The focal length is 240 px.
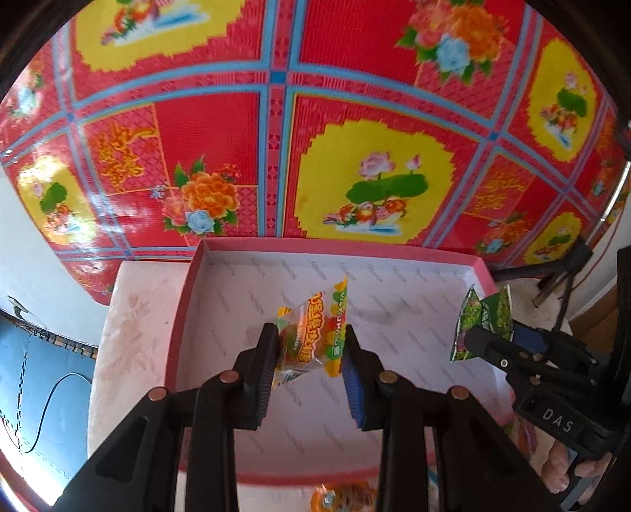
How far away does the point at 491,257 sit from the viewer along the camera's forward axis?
0.733 ft

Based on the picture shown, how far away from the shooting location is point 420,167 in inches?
5.52

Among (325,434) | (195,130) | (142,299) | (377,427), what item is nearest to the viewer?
(377,427)

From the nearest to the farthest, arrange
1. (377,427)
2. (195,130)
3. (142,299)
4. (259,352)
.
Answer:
(377,427) < (259,352) < (195,130) < (142,299)

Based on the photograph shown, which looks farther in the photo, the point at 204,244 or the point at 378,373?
the point at 204,244

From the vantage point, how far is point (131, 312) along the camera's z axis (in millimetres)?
166

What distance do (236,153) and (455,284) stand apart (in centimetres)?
24.2

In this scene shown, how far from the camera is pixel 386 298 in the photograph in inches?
8.08

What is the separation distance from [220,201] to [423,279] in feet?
0.657

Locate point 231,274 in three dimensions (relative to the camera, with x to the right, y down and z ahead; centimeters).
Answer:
(-6.2, 0.5, 19.8)

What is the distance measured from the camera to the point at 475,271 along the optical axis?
21.8cm

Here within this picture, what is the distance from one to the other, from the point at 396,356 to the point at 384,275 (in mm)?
78

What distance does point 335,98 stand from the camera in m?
0.105

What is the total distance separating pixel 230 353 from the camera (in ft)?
0.527

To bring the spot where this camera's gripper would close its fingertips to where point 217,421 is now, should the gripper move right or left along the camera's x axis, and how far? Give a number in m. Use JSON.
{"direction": "left", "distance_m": 0.025}

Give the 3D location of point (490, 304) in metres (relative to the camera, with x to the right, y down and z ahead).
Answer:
(0.136, 0.027, 0.138)

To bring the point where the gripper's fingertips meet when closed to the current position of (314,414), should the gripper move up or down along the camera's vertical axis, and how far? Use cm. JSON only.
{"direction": "down", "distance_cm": 6.6}

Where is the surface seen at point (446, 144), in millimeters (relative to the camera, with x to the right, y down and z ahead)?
(93, -82, 124)

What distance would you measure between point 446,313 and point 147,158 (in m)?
0.280

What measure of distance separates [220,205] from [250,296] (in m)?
0.075

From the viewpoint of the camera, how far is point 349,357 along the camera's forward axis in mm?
92

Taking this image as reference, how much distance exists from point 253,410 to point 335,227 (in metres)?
0.148

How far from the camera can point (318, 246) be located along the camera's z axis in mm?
198

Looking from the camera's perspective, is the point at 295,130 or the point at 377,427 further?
the point at 295,130

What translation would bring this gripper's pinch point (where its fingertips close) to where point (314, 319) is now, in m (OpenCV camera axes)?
(0.004, -0.011, -0.023)

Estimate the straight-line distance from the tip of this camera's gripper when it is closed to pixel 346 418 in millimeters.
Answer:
77

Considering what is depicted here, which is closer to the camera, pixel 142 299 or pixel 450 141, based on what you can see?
pixel 450 141
